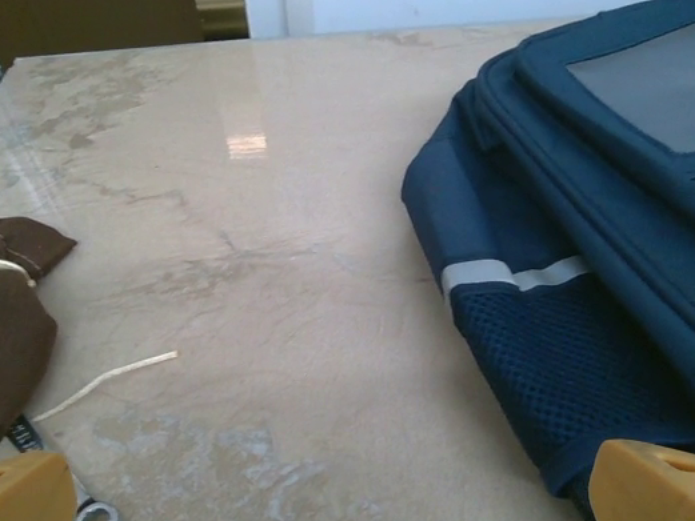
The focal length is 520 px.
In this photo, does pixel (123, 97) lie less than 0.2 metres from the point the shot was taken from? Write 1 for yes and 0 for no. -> 0
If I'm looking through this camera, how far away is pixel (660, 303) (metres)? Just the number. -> 0.161
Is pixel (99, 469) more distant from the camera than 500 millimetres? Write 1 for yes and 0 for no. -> 0
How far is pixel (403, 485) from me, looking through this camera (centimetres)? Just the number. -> 18.3
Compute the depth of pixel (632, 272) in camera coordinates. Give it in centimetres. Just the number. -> 17.1
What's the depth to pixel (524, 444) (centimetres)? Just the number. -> 17.1
